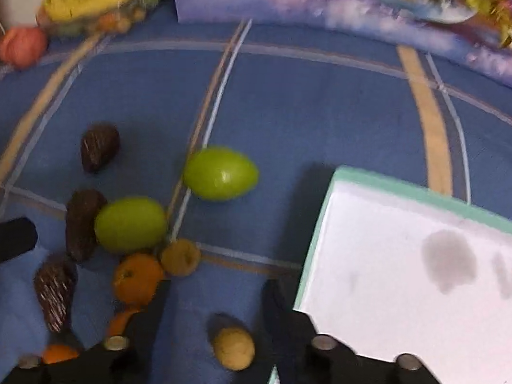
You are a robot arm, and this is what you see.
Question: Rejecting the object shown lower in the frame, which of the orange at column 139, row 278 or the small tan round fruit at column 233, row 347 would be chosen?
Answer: the orange

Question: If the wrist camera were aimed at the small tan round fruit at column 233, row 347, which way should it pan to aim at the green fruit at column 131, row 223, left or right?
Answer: left

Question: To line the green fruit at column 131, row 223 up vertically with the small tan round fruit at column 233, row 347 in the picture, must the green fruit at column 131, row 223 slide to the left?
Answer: no

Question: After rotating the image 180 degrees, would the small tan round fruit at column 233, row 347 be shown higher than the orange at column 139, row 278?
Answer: yes

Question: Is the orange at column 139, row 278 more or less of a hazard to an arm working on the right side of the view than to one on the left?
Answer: less

